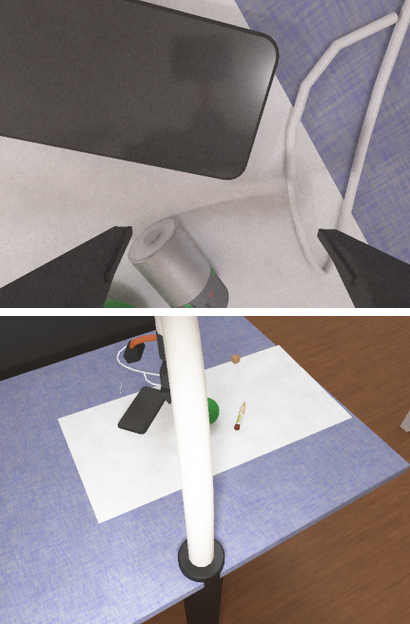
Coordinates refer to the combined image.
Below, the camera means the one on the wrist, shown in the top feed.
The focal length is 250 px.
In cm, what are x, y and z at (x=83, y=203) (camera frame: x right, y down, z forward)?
(-7.3, 3.0, 15.1)

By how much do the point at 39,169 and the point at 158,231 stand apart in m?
0.08

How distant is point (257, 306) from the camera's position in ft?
0.60

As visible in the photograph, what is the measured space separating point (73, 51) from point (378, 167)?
17.3 centimetres

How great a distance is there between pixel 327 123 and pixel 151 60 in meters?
0.10

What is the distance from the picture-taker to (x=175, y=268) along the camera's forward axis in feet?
0.42

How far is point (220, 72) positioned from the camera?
119 millimetres

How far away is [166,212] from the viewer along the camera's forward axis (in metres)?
0.15

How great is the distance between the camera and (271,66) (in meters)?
0.12

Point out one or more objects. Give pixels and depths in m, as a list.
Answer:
- battery (179, 273): 0.131 m
- phone (98, 71): 0.118 m

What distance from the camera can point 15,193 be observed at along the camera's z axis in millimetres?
148

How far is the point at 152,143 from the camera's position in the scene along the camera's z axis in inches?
5.13

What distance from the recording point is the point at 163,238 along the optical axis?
13.3 centimetres

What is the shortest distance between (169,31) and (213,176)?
7.4 centimetres

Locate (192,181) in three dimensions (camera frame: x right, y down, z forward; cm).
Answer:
(-0.7, 1.7, 14.7)
